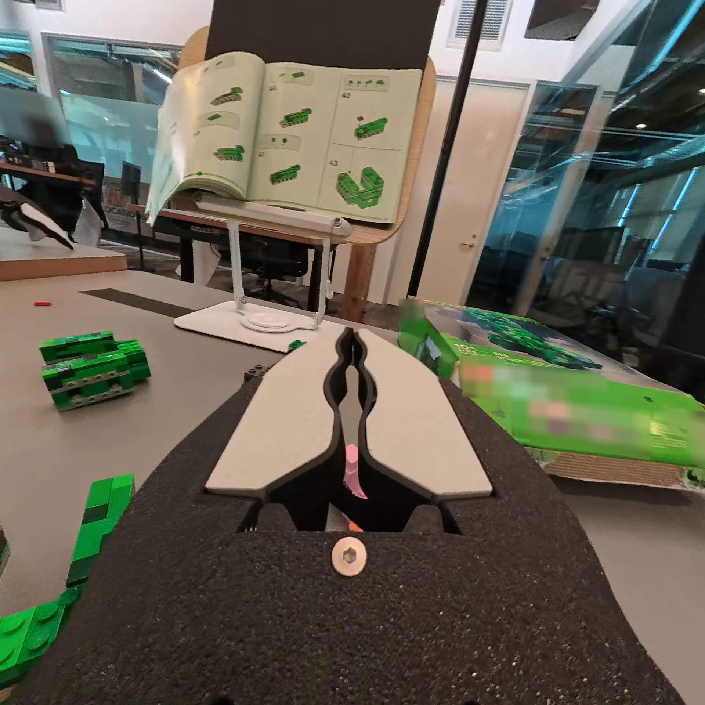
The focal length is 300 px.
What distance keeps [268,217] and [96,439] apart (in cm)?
29.5

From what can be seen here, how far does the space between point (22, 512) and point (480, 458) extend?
0.738 feet

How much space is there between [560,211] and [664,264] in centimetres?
178.7

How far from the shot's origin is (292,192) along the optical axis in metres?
0.36

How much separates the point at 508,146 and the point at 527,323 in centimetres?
360.0

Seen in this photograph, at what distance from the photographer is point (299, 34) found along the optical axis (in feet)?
1.19

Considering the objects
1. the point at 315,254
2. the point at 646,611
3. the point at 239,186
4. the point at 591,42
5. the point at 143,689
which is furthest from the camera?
the point at 591,42

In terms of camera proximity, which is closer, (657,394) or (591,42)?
(657,394)

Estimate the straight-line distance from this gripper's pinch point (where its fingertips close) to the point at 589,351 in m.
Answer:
0.36

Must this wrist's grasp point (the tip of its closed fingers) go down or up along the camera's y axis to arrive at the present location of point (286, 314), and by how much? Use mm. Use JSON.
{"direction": "up", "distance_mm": 56}

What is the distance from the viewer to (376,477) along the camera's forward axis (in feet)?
0.23

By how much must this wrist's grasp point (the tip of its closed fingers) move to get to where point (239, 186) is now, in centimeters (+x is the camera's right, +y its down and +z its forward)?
(-13.2, -18.4, 20.3)

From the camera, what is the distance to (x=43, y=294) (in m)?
0.42

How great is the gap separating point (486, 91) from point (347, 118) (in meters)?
3.71

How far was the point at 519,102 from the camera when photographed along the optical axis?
114.86 inches

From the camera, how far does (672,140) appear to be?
358.2 cm

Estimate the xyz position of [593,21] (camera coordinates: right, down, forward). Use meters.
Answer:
(1.922, -2.639, 2.358)

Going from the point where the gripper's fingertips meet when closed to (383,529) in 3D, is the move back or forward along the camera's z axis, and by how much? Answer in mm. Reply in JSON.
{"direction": "forward", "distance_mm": 28}

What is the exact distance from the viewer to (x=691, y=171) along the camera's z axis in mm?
3638

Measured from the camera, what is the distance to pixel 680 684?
5.23 inches

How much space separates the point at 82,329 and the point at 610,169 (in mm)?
5391

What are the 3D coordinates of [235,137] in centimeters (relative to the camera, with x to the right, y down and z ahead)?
(-13.4, -24.6, 33.8)

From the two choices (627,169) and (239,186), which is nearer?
(239,186)

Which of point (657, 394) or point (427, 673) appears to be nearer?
point (427, 673)

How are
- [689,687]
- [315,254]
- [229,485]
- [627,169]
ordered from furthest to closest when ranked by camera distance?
[627,169] > [315,254] > [689,687] > [229,485]

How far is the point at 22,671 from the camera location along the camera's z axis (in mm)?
90

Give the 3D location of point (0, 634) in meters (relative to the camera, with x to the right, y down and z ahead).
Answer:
(-0.112, 0.089, 0.094)
